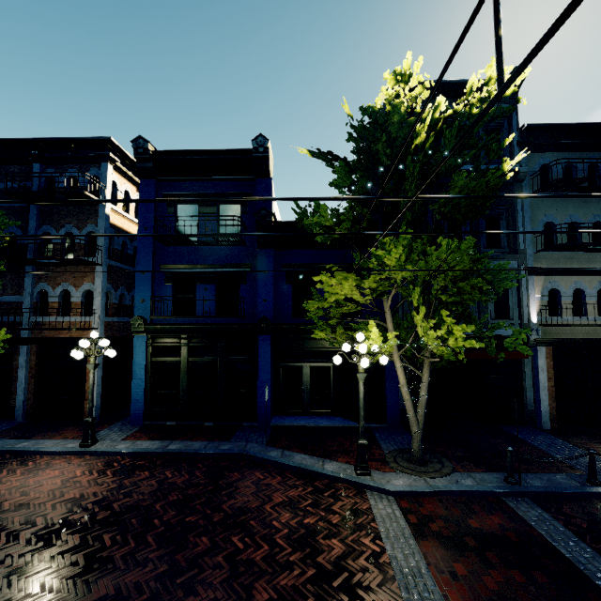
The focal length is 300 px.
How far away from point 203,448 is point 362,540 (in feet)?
18.9

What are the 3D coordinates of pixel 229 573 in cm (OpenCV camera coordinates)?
(-117, 449, 494)

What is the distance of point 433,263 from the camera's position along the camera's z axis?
24.4 feet

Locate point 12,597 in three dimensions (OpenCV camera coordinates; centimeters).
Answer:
(-431, 445, 450)

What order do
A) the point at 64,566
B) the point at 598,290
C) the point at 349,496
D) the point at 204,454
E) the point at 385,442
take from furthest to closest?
the point at 598,290, the point at 385,442, the point at 204,454, the point at 349,496, the point at 64,566

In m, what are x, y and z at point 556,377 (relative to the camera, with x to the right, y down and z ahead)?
(10.21, 3.09, 11.98)

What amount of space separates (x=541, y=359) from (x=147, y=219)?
16.7 metres

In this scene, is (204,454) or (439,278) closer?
(439,278)

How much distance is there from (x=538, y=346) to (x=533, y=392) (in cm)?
181

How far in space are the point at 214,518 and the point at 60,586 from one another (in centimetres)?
254

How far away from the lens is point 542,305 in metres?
12.0

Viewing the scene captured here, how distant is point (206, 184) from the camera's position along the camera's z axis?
12.8m

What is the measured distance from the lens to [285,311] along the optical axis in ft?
40.3

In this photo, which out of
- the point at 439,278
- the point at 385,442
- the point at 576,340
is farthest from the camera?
the point at 576,340

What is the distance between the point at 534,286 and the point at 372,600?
12.7 m

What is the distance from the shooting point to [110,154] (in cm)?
1283

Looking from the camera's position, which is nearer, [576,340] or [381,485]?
[381,485]

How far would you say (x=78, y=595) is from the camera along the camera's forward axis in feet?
14.9

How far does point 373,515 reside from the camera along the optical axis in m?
6.45

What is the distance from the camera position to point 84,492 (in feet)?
24.0

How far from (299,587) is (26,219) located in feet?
54.3

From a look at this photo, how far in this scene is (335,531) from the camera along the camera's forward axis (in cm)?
595

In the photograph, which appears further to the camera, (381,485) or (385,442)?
(385,442)
